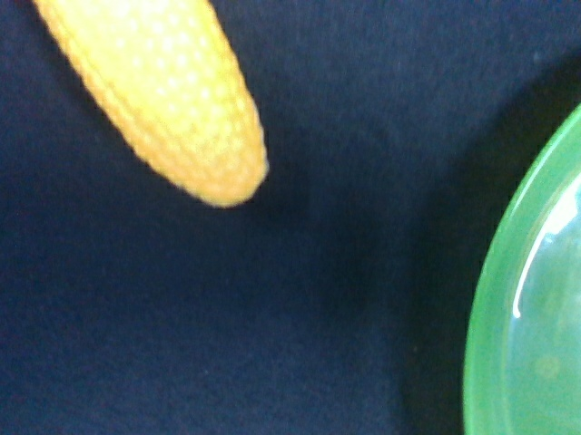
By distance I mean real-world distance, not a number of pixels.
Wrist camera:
How much is the distance from the point at (x=518, y=369) to the point at (x=89, y=177)? 0.119 meters
How far does the point at (x=320, y=243) sit from the point at (x=324, y=144)? 0.026 meters
camera to the point at (x=138, y=230) distance pls 0.145 meters
Estimate, in the real 3D scene, the distance from the point at (x=138, y=230) to the point at (x=256, y=189). 0.033 meters
Depth estimate for the point at (x=256, y=189), please. 0.144 meters
Can you tell how far the point at (x=89, y=177) is from the camera? 0.145 meters
is the point at (x=324, y=144) closer than 0.072 meters to the camera no
i need the depth for the point at (x=294, y=234) 0.144 meters
